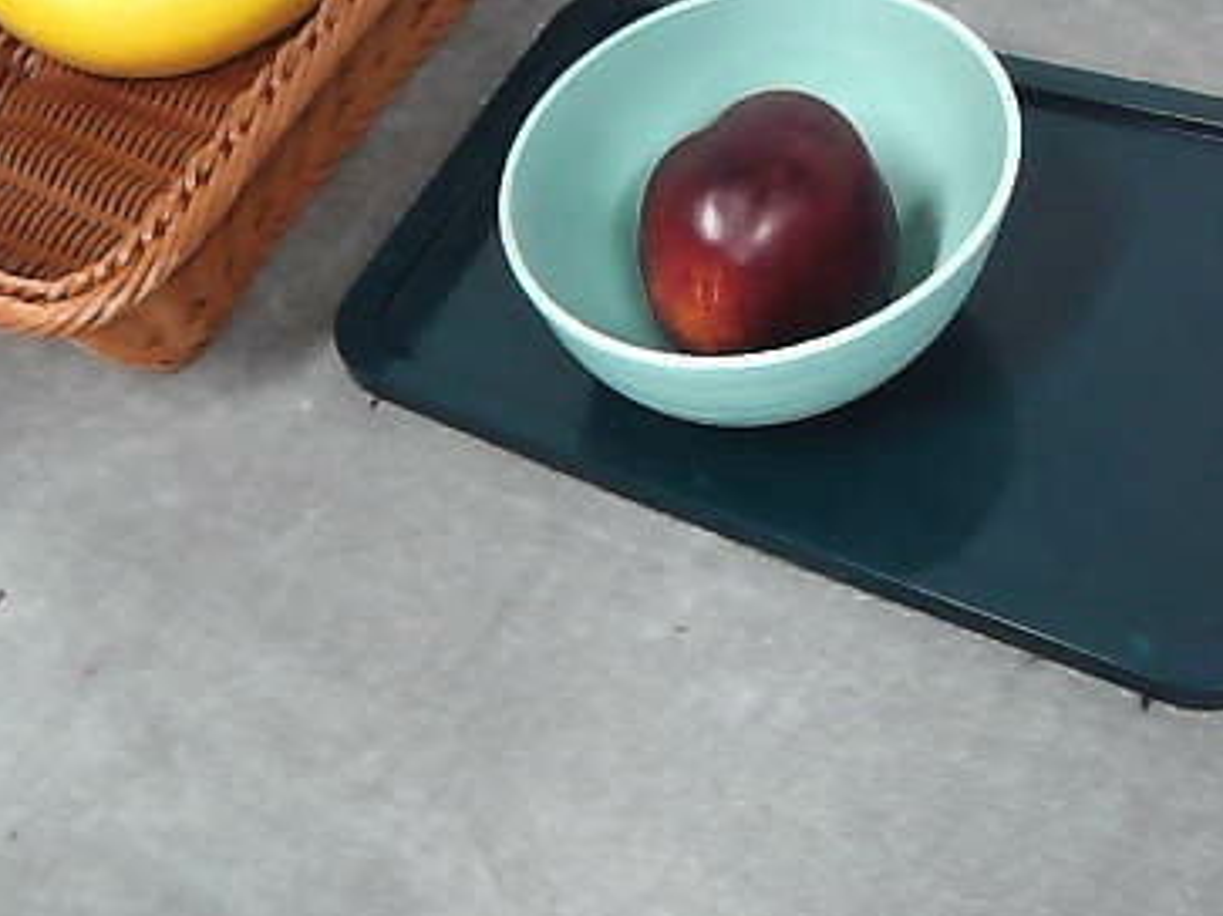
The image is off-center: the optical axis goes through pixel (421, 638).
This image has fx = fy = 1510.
(1) I need the 3D location of the plum in the camera's coordinate frame (x right, y down, z forward). What is it in cm?
Solution: (7.9, -9.8, 35.0)
